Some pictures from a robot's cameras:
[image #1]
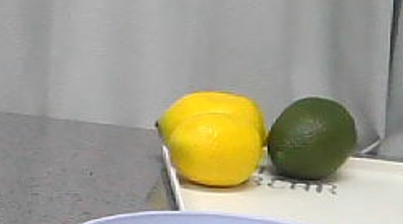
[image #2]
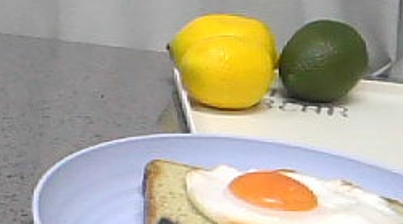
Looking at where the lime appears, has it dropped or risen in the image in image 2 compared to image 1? risen
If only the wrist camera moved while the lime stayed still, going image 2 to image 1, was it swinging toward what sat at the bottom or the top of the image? the top
